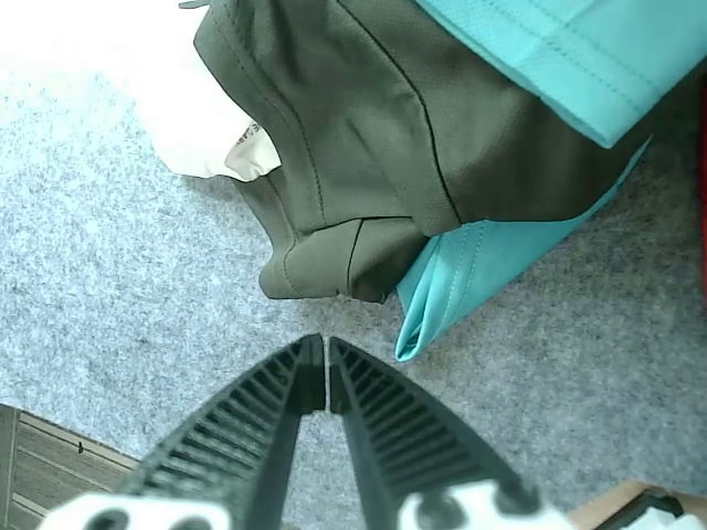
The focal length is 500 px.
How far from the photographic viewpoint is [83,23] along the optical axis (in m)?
0.261

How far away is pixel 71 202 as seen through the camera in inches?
10.82

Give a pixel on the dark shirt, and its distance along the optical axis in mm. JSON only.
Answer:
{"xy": [365, 145], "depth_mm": 183}

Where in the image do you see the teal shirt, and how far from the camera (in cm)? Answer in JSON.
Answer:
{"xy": [464, 266], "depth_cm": 19.1}

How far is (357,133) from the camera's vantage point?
0.600 feet

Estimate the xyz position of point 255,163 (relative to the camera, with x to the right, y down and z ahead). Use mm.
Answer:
(-38, -42, 221)

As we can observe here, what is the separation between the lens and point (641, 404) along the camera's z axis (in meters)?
0.195

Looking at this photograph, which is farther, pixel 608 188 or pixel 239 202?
pixel 239 202

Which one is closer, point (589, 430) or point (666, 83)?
point (666, 83)

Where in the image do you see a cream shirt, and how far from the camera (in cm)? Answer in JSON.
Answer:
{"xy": [167, 99], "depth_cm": 20.7}

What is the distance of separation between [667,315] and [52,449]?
47.58 inches

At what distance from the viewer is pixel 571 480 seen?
0.204 meters

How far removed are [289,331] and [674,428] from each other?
0.164 meters

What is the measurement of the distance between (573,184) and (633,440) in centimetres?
11.3

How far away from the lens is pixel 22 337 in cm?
29.6

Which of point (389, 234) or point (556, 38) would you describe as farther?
point (389, 234)

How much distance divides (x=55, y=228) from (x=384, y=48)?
0.216 metres

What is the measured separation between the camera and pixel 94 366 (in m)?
0.283

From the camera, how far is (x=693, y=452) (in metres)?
0.190

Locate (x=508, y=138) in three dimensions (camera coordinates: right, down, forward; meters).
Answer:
(0.048, -0.035, 0.146)
